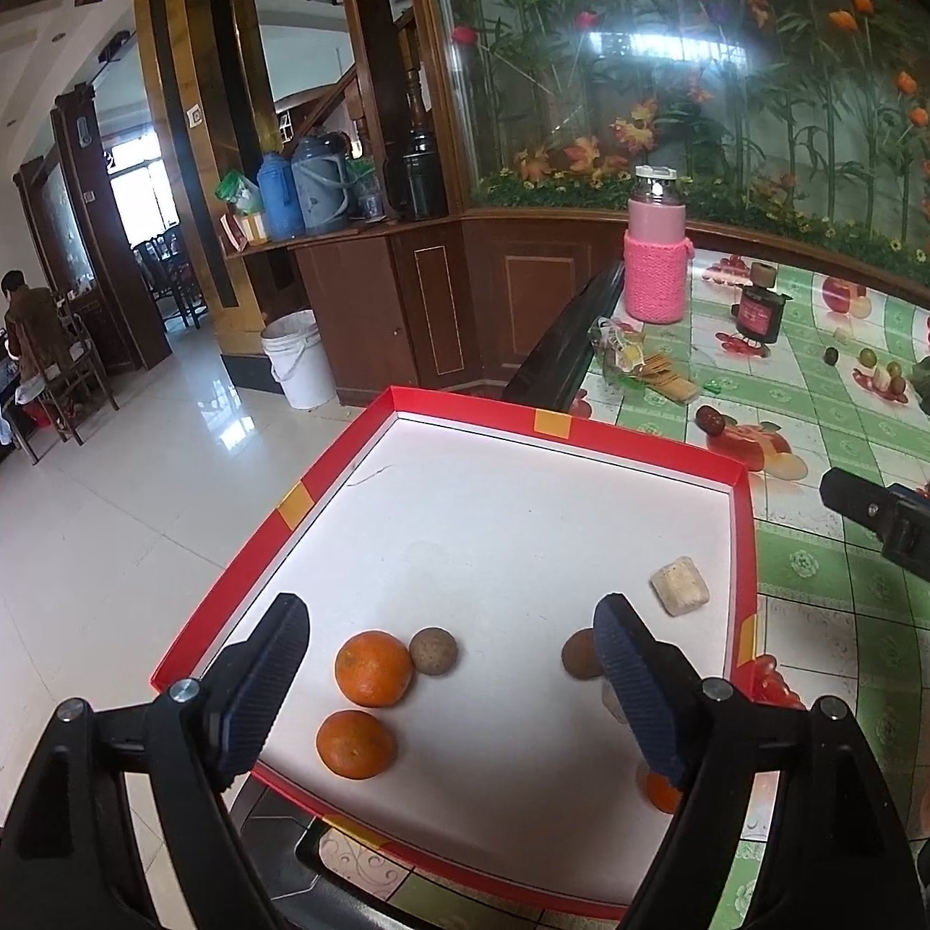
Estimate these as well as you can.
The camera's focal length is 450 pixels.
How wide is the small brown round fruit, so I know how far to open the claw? Just about 2.2 centimeters.
